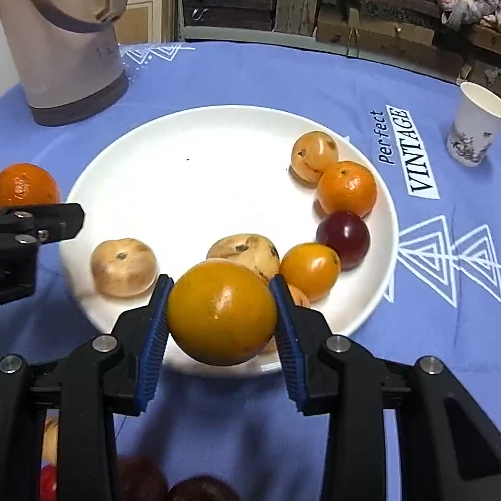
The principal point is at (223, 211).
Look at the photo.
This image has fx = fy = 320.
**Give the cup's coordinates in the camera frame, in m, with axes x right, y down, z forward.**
[0.283, -0.097, 0.246]

